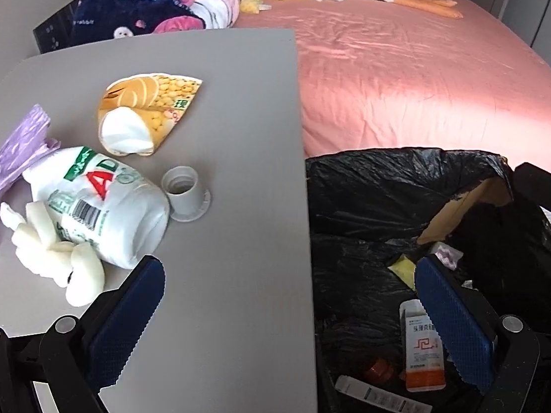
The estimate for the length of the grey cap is 3.7 centimetres.
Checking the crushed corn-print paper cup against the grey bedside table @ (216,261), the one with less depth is the grey bedside table.
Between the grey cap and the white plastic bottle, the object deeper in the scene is the grey cap.
